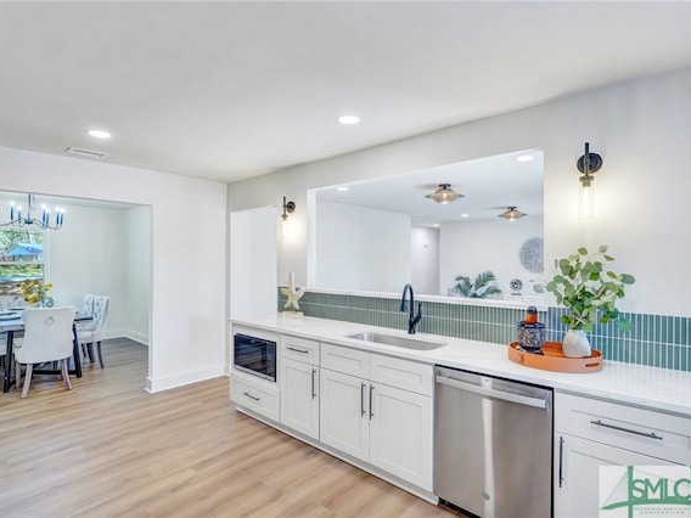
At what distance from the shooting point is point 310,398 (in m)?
2.94

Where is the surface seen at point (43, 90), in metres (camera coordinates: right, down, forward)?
(-1.73, -0.96, 2.18)

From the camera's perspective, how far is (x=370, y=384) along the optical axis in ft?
8.41

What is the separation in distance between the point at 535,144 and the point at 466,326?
1281 mm

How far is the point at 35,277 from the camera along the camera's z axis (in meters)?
6.20

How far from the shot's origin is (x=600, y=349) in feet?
7.29

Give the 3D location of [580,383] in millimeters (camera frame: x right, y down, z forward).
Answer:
(1081, 573, 1825)

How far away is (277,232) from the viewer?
13.6 feet

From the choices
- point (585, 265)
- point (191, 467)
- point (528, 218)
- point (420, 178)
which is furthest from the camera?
point (528, 218)

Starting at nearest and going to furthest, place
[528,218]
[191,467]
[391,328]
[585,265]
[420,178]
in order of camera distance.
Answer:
[585,265] < [191,467] < [391,328] < [420,178] < [528,218]

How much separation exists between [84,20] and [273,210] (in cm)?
364

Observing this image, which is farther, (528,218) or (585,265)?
(528,218)

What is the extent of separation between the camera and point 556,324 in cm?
238

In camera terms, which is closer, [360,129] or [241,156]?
[360,129]

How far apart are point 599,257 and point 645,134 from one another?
678 mm

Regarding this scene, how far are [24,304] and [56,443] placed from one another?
3.68m

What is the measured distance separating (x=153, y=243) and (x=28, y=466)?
226cm

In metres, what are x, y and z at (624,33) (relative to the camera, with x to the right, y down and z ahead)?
(1.18, -0.95, 1.68)

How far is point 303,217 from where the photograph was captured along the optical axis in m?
3.91

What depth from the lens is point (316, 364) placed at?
290 cm

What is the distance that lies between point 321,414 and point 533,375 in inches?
60.5

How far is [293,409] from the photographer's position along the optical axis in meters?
3.07

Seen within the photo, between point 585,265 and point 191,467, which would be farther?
point 191,467
